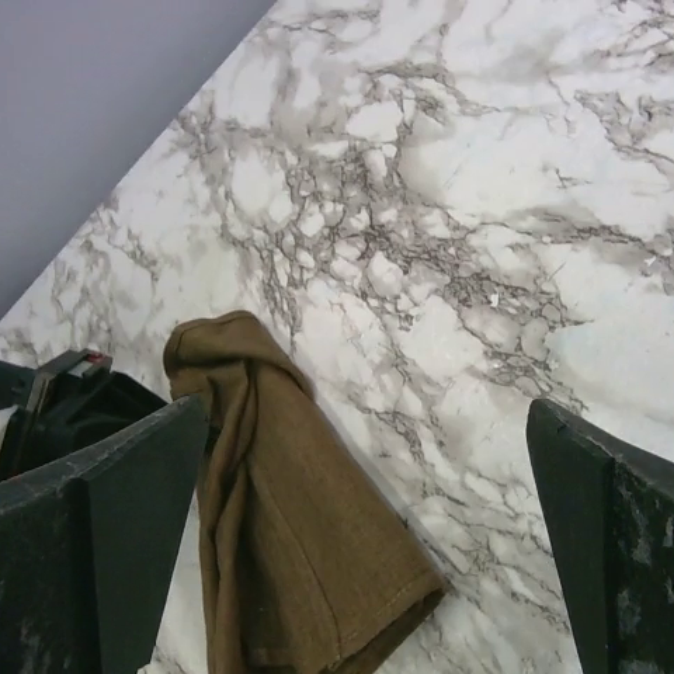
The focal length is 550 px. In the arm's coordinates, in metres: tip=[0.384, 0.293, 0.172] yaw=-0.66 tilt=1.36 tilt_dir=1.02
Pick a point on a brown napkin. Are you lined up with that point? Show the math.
Brown napkin: at (319, 582)
Going straight down, the gripper lands at: (518, 506)
Gap right in the picture ≈ -0.111 m
Gap up in the picture ≈ -0.032 m
Picture right, in the arm's axes = (cos(yaw), sin(yaw)) = (cos(-0.66), sin(-0.66)) = (0.790, -0.613)
Picture up, in the arm's axes = (-sin(yaw), cos(yaw)) = (0.613, 0.790)
Move = gap right · picture right + gap up · picture up = -0.111 · (0.790, -0.613) + (-0.032) · (0.613, 0.790) = (-0.107, 0.043) m
New position = tip + move = (0.384, 0.293) + (-0.107, 0.043) = (0.277, 0.336) m
Length of the move = √((-0.107)² + 0.043²) = 0.115 m
Lined up (within 0.02 m)? 0.115 ≥ 0.02, so no
